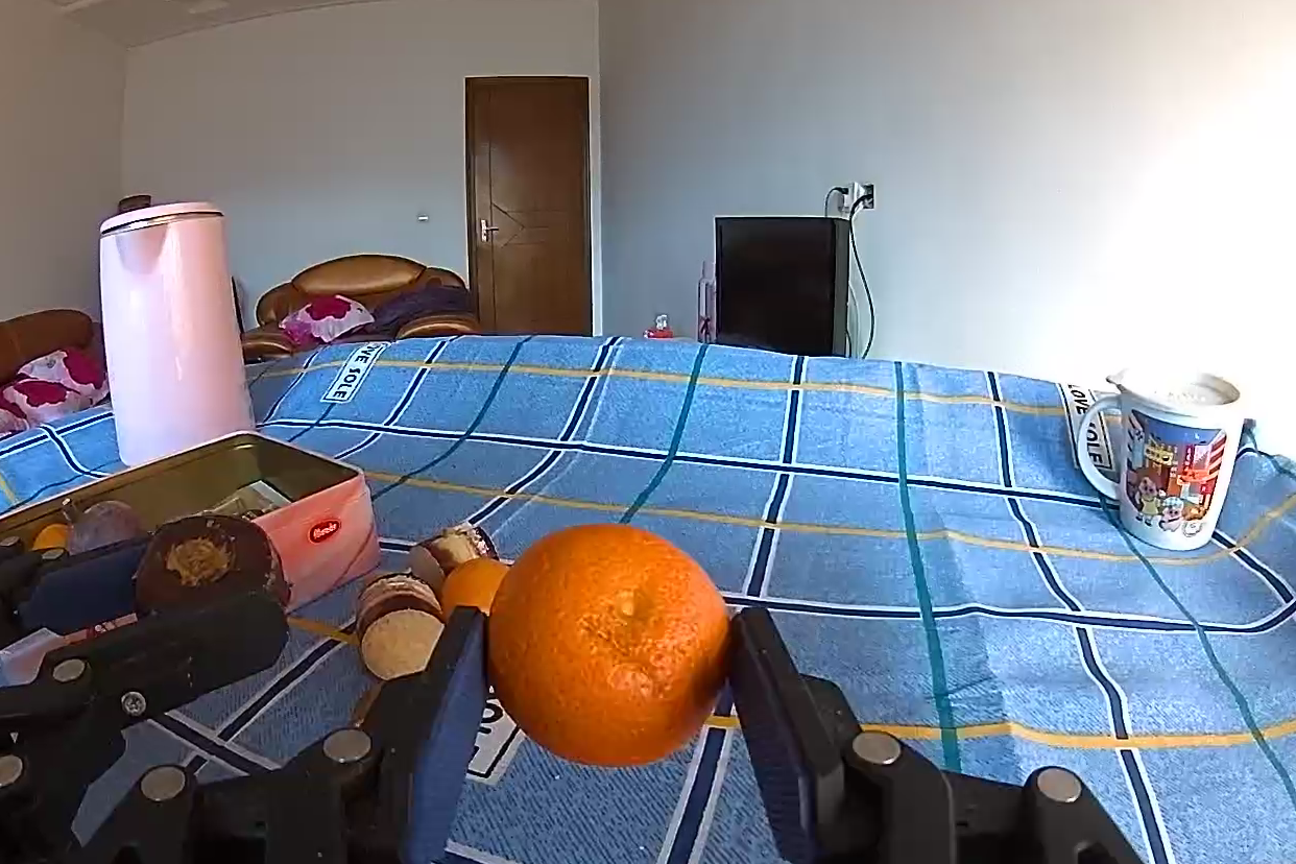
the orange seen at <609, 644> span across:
4.2 cm
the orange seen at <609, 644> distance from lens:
10.3 cm
